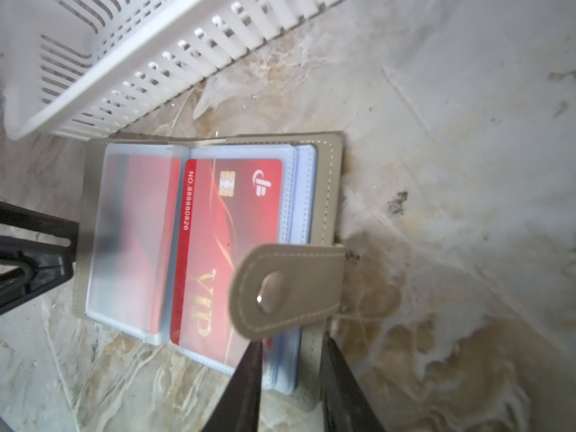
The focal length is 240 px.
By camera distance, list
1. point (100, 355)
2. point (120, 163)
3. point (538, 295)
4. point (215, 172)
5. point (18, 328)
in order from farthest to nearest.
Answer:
point (18, 328) → point (100, 355) → point (120, 163) → point (215, 172) → point (538, 295)

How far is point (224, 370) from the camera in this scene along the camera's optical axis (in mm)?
108

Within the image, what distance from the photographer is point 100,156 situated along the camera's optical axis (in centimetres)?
14.6

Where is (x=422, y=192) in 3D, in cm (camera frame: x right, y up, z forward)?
(4.8, 0.8, 8.6)

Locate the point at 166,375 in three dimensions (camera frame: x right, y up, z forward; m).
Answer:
(-0.067, -0.083, 0.136)

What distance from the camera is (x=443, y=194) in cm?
8.4

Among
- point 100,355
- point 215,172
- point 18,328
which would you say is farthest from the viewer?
point 18,328

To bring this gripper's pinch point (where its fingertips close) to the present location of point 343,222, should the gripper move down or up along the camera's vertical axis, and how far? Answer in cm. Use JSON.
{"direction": "up", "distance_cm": 4.8}

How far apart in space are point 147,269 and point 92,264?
0.154 feet

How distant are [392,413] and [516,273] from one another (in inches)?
2.42

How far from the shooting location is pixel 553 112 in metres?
0.072

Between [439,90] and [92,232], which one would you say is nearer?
[439,90]

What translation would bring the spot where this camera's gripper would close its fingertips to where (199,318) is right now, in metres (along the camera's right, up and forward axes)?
(-0.044, 0.006, 0.019)

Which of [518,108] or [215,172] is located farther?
[215,172]

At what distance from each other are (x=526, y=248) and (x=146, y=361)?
18.6cm

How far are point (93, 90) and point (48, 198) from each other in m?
0.147

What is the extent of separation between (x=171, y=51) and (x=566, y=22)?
140 millimetres

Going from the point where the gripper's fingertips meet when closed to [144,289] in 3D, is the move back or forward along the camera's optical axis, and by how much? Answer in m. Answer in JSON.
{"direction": "forward", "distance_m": 0.032}

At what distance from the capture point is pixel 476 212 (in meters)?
0.079

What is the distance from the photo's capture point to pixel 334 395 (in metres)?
0.070

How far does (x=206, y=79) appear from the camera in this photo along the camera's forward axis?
5.29 inches

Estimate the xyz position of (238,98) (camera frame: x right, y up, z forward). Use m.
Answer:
(-0.025, 0.056, 0.124)

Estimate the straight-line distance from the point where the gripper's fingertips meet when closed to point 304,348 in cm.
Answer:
0.5

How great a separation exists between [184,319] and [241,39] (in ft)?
0.410

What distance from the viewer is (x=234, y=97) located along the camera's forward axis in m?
0.126

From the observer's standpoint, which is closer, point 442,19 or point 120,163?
point 442,19

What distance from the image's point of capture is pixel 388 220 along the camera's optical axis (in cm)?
9.1
